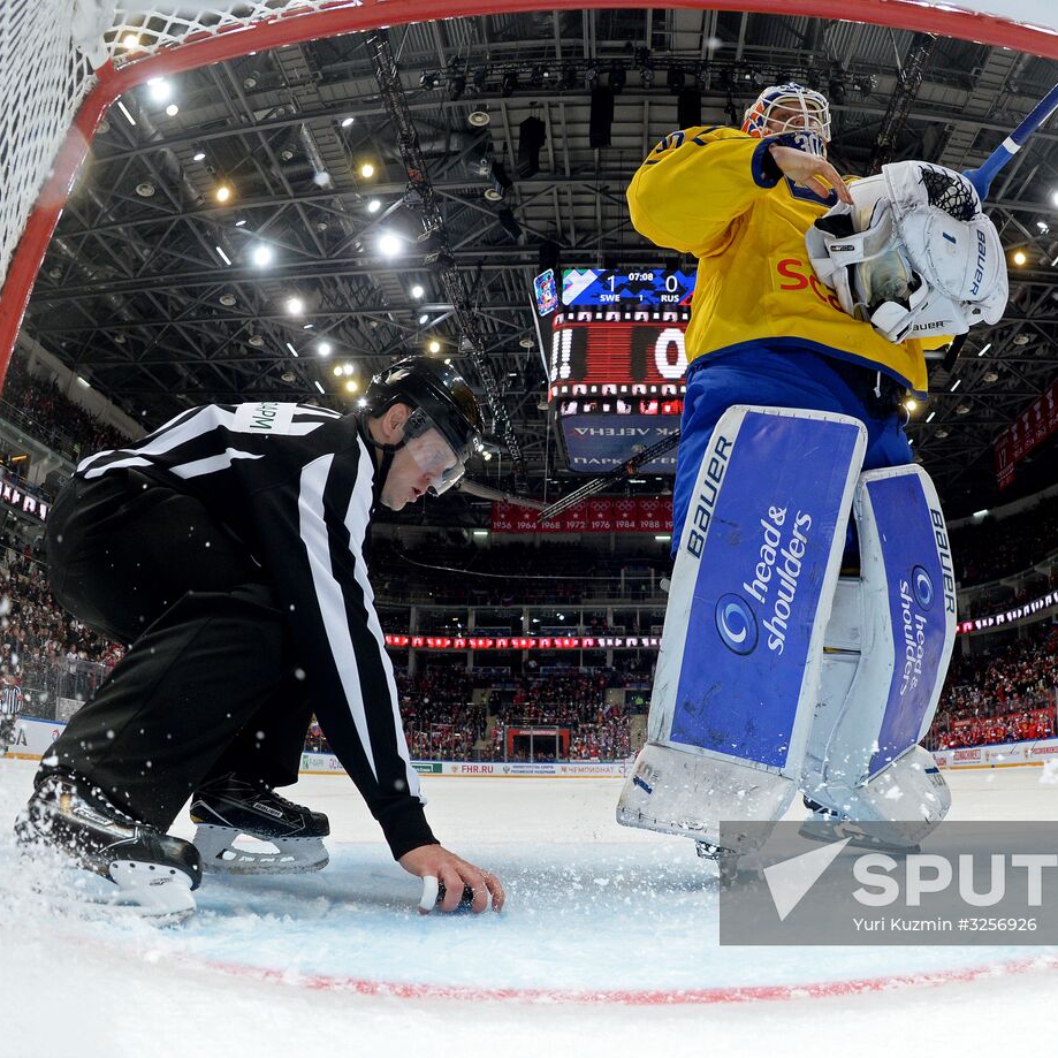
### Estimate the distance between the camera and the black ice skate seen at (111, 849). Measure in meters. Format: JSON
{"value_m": 1.89}

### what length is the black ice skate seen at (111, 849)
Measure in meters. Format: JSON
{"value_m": 0.32}

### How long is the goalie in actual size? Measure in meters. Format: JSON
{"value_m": 1.51}

